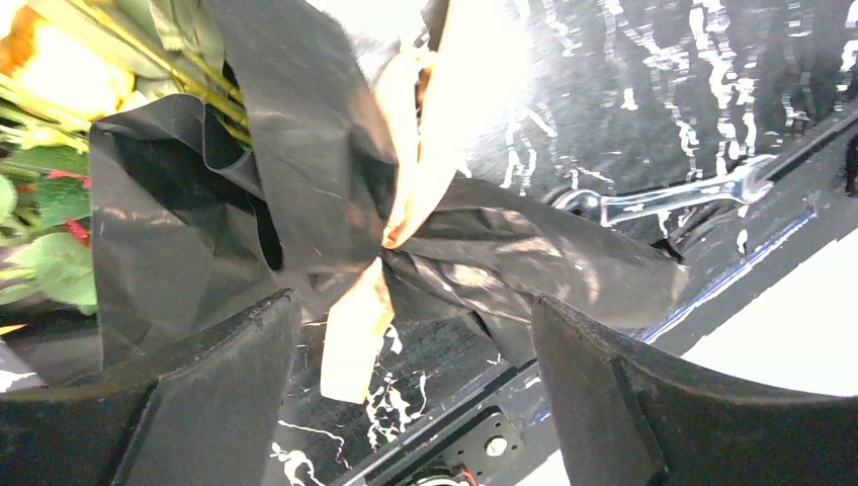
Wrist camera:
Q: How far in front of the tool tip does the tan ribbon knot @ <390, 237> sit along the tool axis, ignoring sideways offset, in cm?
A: 6
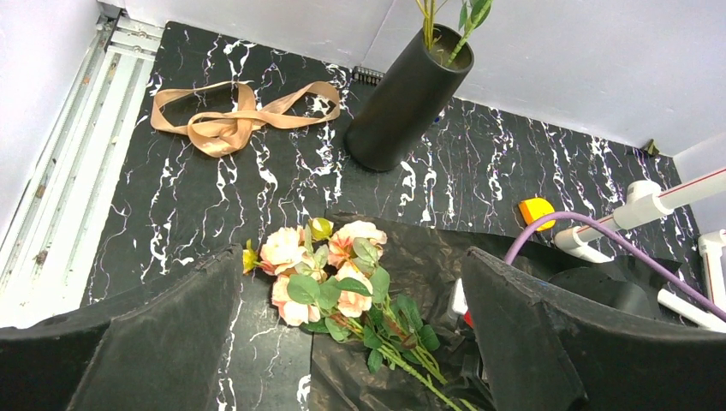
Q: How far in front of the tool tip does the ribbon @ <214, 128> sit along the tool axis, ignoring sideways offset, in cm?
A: 32
